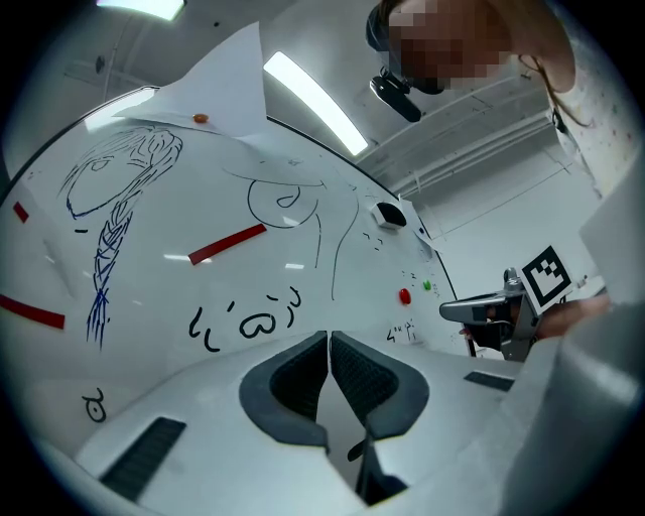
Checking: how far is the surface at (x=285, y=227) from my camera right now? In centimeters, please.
About 17.5 cm.

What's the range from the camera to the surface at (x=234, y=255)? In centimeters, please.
Its depth is about 12.5 cm.

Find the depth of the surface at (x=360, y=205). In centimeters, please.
Its depth is about 33.1 cm.

